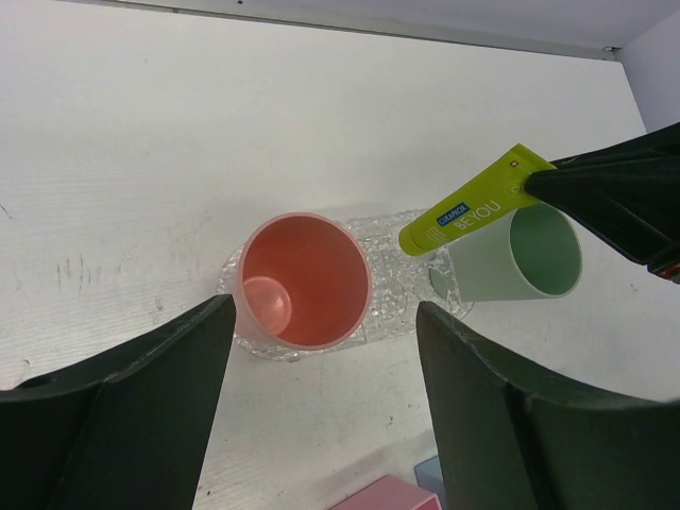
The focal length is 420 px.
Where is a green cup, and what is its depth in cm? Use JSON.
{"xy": [525, 255], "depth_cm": 41.3}
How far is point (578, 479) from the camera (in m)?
0.05
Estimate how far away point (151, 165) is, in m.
0.36
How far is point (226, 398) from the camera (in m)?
0.35
